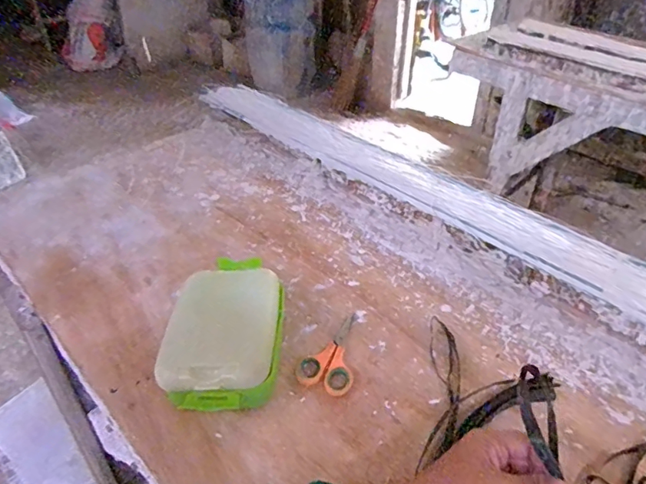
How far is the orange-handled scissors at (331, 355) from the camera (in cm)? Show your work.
Edges: (296, 377), (358, 316)
Real size parallel to the image plane ≈ 10.0 cm
Apparent size = √((358 - 296)² + (377 - 316)²) = 87 px
Focal length ≈ 480 px
Distance = focal length × real size / apparent size = 480 × 10.0 / 87 = 55.2 cm
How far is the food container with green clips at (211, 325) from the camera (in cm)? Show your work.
Edges: (219, 257), (219, 411)
Real size parallel to the image plane ≈ 17.2 cm
Apparent size = 411 - 257 = 154 px
Distance = focal length × real size / apparent size = 480 × 17.2 / 154 = 53.6 cm
